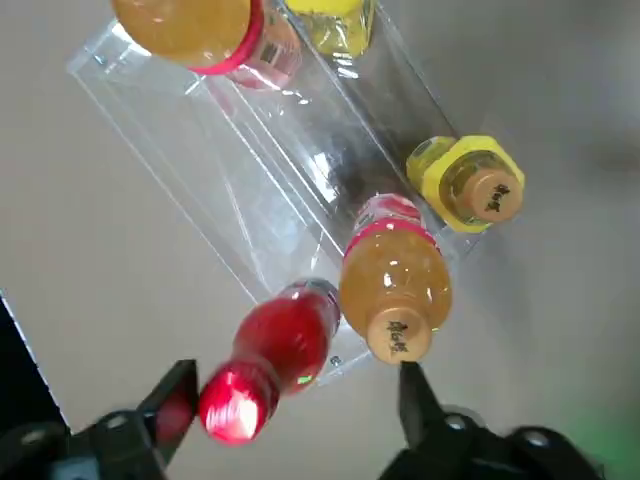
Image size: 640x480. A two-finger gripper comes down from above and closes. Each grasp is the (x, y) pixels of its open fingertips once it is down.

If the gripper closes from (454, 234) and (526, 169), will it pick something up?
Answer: Yes

